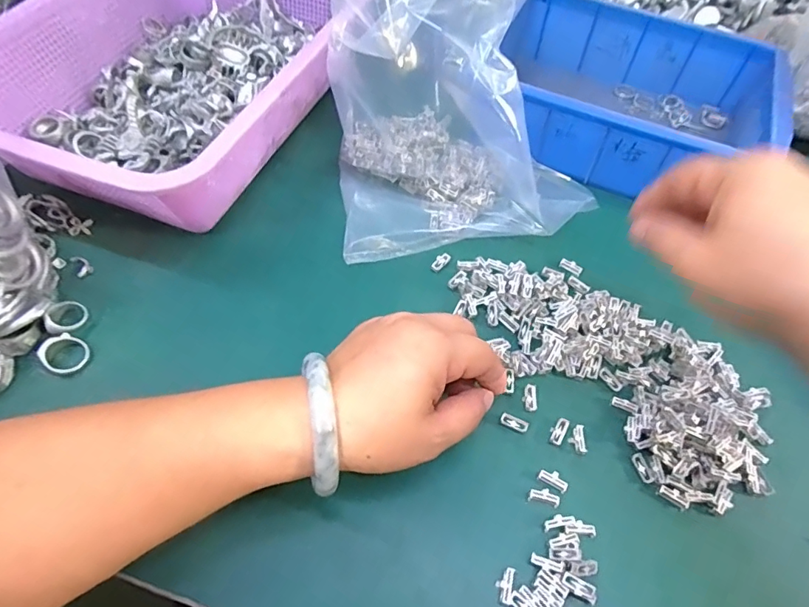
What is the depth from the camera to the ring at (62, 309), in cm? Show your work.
Opposite edges: (43, 317), (89, 317)
Real size across the line of sight ≈ 2.9 cm
Size in pixels = 89 - 43 = 46 px
Focal length ≈ 480 px
Depth = focal length · real size / size in pixels = 480 · 2.9 / 46 = 30.3 cm
